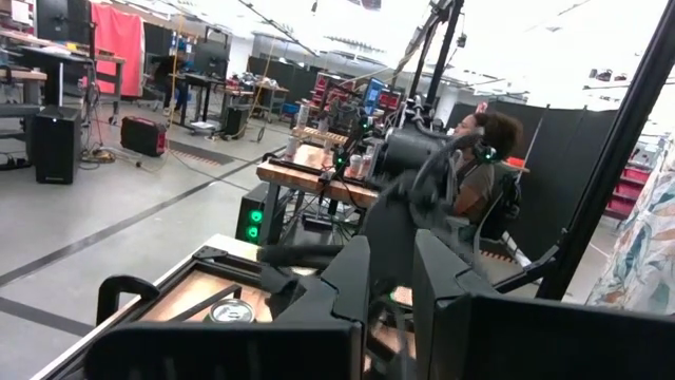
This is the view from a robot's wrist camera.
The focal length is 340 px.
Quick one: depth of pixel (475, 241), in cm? 205.1 centimeters
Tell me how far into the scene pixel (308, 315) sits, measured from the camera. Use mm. 69 millimeters
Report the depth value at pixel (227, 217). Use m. 3.109 meters
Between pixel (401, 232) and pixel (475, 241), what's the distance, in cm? 197.6 centimeters
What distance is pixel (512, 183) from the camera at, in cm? 212.2 centimeters
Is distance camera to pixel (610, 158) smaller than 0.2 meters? No
